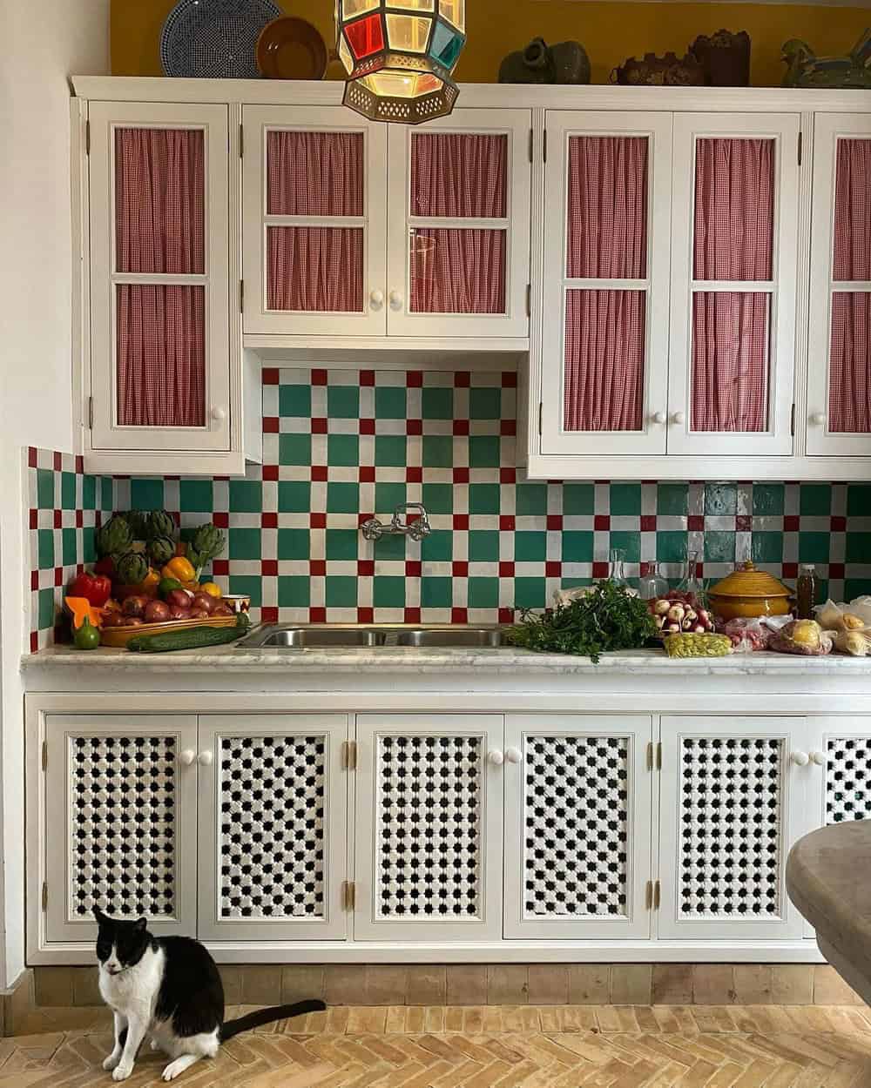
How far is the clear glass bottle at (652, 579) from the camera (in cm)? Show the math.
Edges: (651, 561), (651, 602)
Physical size ≈ 14.1 cm
Size in pixels = 602 - 561 = 41 px
Focal length ≈ 890 px
Distance from the camera = focal length · physical size / size in pixels = 890 · 14.1 / 41 = 306.1 cm
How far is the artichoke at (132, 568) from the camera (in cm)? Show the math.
Edges: (131, 551), (131, 586)
Physical size ≈ 10.6 cm
Size in pixels = 586 - 551 = 35 px
Distance from the camera = focal length · physical size / size in pixels = 890 · 10.6 / 35 = 269.5 cm
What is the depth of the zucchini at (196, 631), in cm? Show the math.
Edges: (126, 647), (251, 625)
Physical size ≈ 35.2 cm
Size in pixels = √((251 - 126)² + (647 - 625)²) = 127 px
Distance from the camera = focal length · physical size / size in pixels = 890 · 35.2 / 127 = 246.7 cm
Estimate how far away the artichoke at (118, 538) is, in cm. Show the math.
Edges: (115, 513), (115, 556)
Physical size ≈ 13.8 cm
Size in pixels = 556 - 513 = 43 px
Distance from the camera = focal length · physical size / size in pixels = 890 · 13.8 / 43 = 285.6 cm
